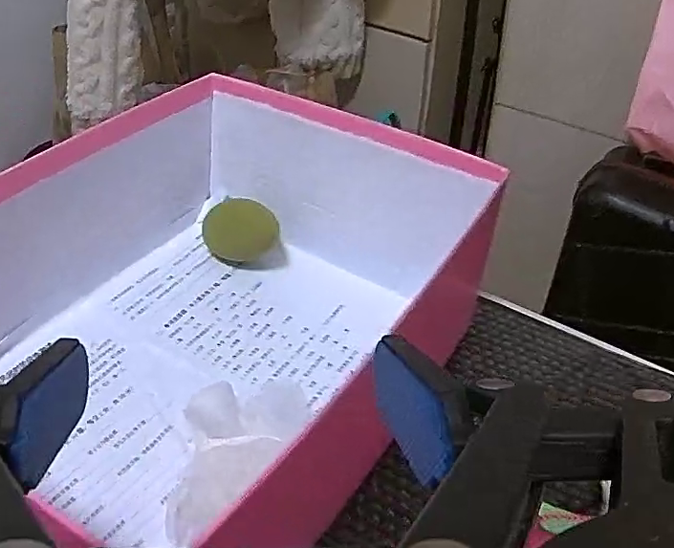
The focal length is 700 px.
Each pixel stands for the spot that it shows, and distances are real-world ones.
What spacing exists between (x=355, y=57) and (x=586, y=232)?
60.9 centimetres

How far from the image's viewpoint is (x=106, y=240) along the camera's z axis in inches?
16.11

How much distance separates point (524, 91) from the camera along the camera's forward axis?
1083 millimetres

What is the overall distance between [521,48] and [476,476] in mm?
1072

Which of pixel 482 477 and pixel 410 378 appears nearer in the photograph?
pixel 482 477

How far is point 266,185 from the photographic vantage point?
464 millimetres

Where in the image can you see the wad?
(238,437)

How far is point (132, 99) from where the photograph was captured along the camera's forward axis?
1037mm

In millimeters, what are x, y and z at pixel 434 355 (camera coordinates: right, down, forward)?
(51, 43, 370)

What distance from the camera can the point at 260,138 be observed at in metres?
0.448

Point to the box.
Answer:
[467, 276]

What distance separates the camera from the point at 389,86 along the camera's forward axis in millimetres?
1344

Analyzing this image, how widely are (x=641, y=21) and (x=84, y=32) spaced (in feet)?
2.676

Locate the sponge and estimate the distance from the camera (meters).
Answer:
(240,230), 0.442 meters

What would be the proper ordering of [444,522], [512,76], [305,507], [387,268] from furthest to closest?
[512,76]
[387,268]
[305,507]
[444,522]

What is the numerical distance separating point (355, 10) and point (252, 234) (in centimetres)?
94.1

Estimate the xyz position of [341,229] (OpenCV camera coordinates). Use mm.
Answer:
(3, -28, 449)

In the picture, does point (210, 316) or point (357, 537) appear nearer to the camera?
point (357, 537)

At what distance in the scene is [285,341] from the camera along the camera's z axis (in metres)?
0.410

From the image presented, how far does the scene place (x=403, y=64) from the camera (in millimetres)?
1304
